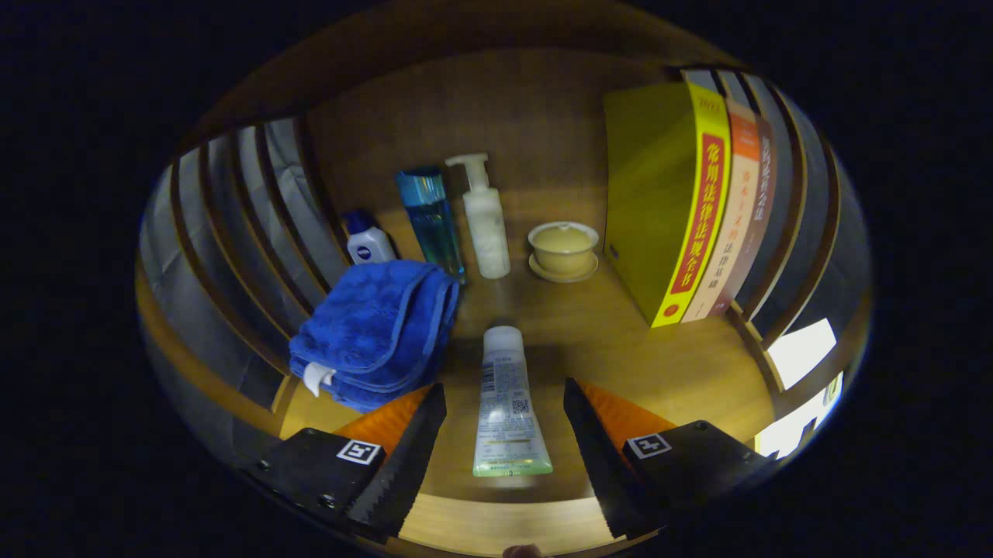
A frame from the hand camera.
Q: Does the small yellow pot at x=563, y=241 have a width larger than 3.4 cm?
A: yep
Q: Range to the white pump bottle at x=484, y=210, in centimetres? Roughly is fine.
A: 28 cm
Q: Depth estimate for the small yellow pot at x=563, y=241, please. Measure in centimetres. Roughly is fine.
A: 28 cm
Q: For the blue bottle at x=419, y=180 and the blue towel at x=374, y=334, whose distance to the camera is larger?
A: the blue bottle
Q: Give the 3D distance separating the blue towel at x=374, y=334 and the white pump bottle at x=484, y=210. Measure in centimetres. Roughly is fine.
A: 19 cm
